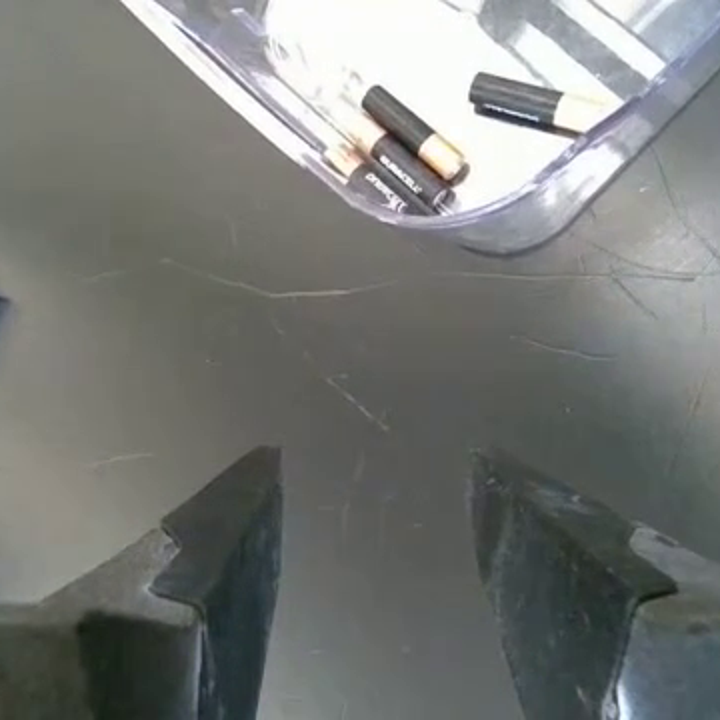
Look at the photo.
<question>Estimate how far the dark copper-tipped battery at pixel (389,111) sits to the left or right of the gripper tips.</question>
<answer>Right 0.019 m</answer>
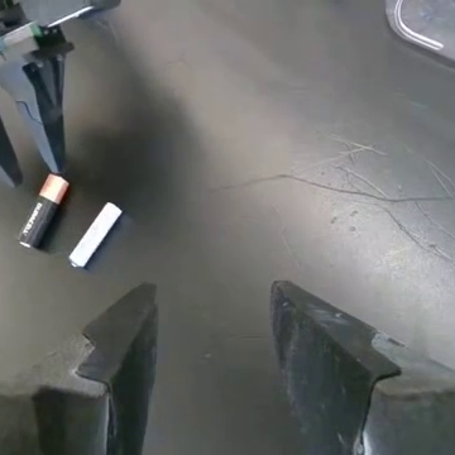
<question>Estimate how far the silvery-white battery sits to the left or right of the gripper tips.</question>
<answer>Left 0.053 m</answer>
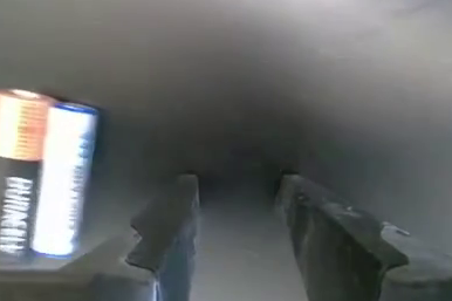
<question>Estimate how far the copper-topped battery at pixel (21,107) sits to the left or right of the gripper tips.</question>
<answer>Left 0.053 m</answer>
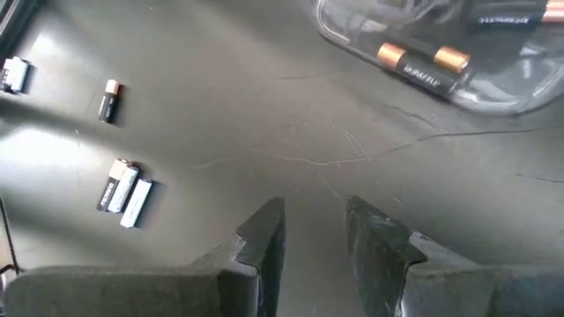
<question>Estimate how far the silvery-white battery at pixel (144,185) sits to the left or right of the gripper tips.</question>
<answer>Left 0.126 m</answer>
